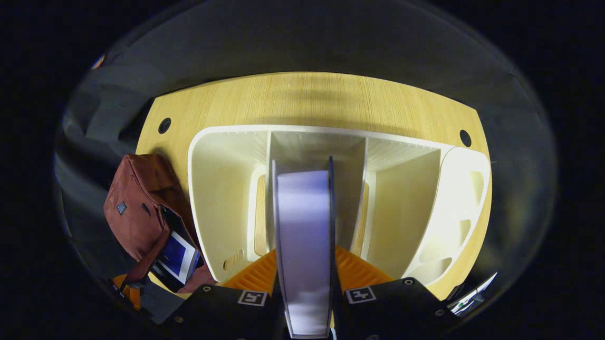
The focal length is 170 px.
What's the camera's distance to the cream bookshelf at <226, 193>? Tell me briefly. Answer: The cream bookshelf at <226, 193> lies at roughly 228 millimetres from the camera.
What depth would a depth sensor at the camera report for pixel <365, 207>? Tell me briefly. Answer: The distance from the camera to pixel <365, 207> is 291 millimetres.
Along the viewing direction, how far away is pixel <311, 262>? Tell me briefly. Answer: Pixel <311, 262> appears at a camera distance of 97 millimetres.
